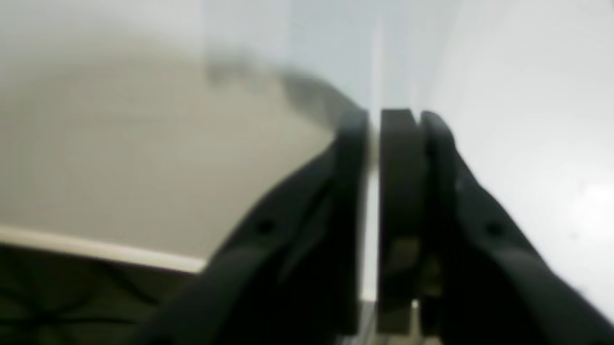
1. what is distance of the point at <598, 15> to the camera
13.0 centimetres.
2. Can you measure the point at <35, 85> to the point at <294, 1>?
5.4 centimetres.
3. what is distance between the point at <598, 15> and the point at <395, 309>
9.7 centimetres.
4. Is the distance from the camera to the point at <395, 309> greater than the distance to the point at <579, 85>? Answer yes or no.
No.
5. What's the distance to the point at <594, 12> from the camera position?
12.9 centimetres.
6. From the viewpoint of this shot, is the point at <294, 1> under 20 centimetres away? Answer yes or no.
Yes.
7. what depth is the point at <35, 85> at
11.1 centimetres.
